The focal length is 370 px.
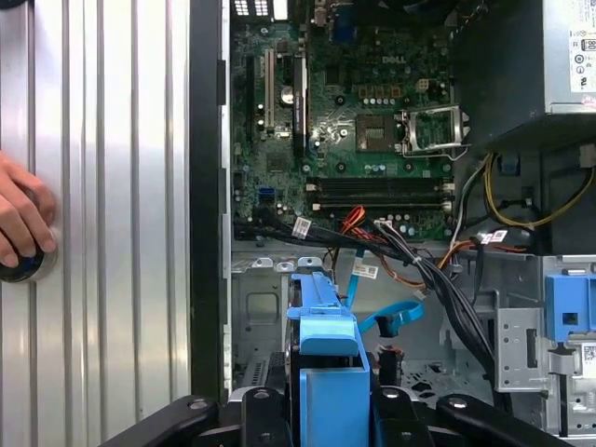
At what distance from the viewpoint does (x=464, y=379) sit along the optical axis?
38.9cm

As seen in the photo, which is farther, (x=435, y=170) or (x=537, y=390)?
(x=435, y=170)

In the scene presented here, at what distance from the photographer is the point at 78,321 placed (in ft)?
1.371

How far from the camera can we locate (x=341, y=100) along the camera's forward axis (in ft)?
1.345

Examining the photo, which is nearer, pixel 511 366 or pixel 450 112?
pixel 511 366

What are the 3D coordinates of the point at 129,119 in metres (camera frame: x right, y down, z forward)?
(-0.191, -0.124, 0.422)

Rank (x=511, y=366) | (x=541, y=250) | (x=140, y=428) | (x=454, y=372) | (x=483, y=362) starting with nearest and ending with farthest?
(x=140, y=428)
(x=511, y=366)
(x=483, y=362)
(x=541, y=250)
(x=454, y=372)

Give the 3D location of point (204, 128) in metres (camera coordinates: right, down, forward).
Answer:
(-0.062, -0.067, 0.249)

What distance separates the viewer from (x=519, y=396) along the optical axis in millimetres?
287

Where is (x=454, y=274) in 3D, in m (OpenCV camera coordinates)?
(0.165, 0.049, 0.383)

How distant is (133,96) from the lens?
1.388ft

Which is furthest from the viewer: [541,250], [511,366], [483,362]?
[541,250]

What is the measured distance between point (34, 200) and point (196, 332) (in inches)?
11.20

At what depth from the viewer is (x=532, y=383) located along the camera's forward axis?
0.264 metres

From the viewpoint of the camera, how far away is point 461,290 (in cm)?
36.9

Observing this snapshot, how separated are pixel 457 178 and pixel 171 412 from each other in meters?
0.400

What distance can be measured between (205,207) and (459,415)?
193mm

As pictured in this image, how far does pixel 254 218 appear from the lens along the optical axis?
39.5 cm

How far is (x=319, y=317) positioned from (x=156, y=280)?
33.6 cm

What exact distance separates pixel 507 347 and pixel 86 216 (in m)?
0.434

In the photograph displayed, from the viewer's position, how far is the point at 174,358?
0.422 m

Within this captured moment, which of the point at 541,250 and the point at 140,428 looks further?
the point at 541,250

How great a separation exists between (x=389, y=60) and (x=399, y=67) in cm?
1.3
